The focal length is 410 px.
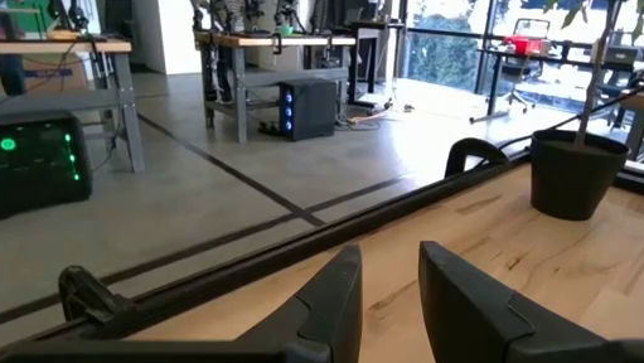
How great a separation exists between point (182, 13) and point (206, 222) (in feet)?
14.085

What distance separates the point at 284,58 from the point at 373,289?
3482 mm

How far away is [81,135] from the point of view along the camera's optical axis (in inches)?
93.65

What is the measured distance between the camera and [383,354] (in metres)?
0.307

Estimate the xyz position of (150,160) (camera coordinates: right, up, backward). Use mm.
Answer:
(-1212, 146, -2984)

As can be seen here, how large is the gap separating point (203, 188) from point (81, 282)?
2.289 meters

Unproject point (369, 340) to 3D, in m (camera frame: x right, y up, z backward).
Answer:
(0.038, -0.127, -0.321)

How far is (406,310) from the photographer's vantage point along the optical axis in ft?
1.166

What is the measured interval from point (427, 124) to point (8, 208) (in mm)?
3369

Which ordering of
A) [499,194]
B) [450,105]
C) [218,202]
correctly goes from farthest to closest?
1. [450,105]
2. [218,202]
3. [499,194]

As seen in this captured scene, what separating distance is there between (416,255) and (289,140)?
3.108 meters

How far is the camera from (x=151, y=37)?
5532mm

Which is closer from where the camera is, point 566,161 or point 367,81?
point 566,161

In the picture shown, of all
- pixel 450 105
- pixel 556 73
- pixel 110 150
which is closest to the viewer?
pixel 110 150

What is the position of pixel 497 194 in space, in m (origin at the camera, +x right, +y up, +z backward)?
(0.264, -0.020, -0.597)

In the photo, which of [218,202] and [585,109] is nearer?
[585,109]

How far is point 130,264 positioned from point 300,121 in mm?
1927

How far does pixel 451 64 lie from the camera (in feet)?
14.947

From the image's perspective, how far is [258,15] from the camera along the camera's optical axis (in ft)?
11.297

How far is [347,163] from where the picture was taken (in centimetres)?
301.0

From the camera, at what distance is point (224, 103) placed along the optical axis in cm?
351.6

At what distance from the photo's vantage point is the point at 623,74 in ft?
10.344

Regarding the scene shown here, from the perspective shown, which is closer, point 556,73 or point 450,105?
point 556,73
